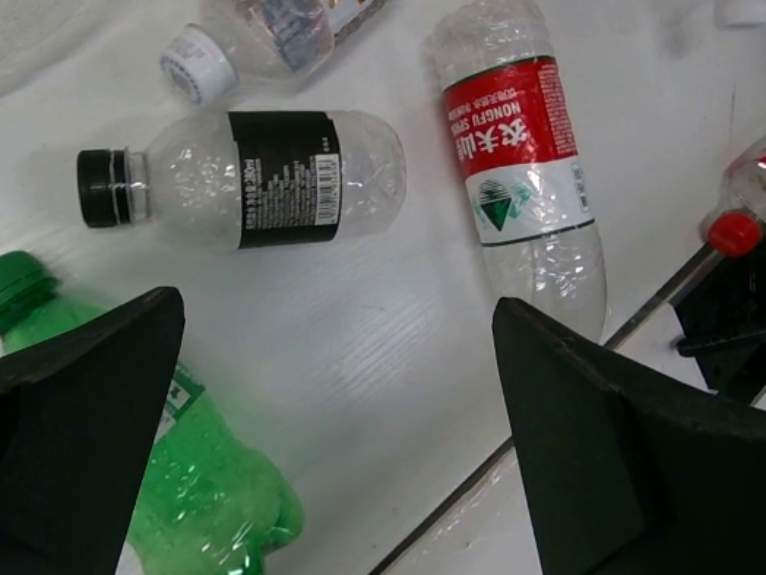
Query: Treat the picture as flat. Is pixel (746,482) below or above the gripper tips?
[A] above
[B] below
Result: [B]
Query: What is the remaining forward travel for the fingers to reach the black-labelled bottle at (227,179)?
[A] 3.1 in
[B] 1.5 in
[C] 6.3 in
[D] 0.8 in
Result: [A]
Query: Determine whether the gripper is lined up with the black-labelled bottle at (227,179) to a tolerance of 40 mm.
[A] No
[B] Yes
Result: [A]
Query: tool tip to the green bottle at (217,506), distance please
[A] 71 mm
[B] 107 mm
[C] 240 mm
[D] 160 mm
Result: [B]
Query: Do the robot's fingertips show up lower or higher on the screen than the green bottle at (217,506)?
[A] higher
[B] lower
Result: [A]
